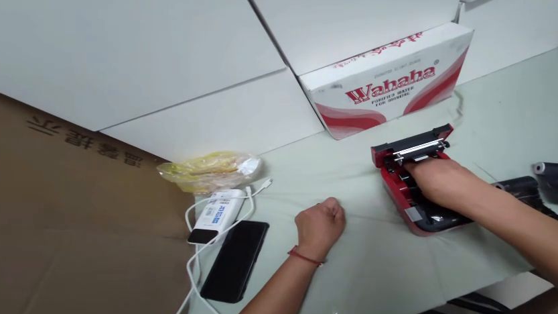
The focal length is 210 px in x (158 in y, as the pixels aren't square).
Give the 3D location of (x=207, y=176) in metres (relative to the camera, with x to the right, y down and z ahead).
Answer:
(-0.130, 0.052, 0.483)

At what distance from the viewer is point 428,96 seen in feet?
1.375

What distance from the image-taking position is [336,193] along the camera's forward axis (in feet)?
1.389

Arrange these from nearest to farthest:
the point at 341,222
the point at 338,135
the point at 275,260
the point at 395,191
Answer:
1. the point at 395,191
2. the point at 341,222
3. the point at 275,260
4. the point at 338,135

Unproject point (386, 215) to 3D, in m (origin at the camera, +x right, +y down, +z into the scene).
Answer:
(0.192, 0.142, 0.346)

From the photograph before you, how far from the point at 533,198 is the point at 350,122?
1.291 ft

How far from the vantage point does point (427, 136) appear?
0.252 m

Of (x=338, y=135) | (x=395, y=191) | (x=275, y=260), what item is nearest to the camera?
(x=395, y=191)

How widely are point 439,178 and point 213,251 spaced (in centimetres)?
45.9

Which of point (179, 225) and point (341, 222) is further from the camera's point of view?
point (179, 225)

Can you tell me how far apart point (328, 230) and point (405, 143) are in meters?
0.222

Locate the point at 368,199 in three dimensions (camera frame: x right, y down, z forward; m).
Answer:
(0.169, 0.111, 0.380)

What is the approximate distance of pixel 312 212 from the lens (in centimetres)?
35.4

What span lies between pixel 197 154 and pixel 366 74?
0.419m

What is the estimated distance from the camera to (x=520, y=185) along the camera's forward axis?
0.801ft

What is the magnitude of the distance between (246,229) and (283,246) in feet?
0.302

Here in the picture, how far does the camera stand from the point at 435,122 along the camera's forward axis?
41.7 centimetres

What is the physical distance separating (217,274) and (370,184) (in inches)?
15.38

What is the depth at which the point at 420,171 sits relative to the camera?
243 mm

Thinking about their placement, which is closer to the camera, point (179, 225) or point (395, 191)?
point (395, 191)

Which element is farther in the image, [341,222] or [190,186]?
[190,186]

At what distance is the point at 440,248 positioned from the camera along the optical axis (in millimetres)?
275

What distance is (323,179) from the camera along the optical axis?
0.461m
